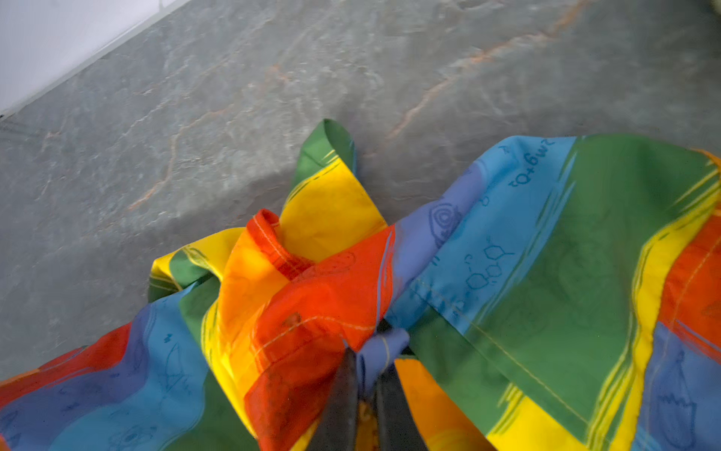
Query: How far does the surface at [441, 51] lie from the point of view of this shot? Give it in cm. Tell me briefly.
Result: The camera is separated from the surface at [441, 51] by 17.8 centimetres.
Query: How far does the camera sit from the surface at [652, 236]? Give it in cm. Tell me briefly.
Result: Looking through the camera, the surface at [652, 236] is about 12.4 centimetres away.
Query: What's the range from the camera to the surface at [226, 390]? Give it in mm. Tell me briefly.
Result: The surface at [226, 390] is at a depth of 107 millimetres.
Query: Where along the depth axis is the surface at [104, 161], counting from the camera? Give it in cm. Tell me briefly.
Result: The z-distance from the camera to the surface at [104, 161] is 32.3 centimetres.
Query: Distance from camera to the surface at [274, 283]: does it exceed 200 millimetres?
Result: No.
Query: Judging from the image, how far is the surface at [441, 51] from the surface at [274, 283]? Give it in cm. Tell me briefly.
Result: The straight-line distance between the surface at [441, 51] and the surface at [274, 283] is 18.1 centimetres.
